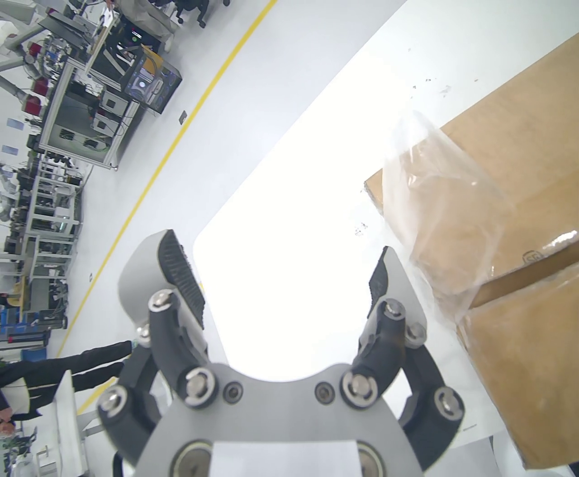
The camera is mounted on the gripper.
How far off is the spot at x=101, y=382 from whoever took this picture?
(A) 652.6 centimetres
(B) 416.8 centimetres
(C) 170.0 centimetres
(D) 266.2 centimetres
C
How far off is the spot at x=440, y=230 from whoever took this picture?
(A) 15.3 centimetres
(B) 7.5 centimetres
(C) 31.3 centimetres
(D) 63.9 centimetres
A
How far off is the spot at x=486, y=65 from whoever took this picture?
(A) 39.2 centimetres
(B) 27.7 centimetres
B
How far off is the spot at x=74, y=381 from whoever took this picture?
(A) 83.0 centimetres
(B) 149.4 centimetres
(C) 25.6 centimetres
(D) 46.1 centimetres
B
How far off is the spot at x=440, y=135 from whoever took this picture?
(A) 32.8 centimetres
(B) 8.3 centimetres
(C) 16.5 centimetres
C
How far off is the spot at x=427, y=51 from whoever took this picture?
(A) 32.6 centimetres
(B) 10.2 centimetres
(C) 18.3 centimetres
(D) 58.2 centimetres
A
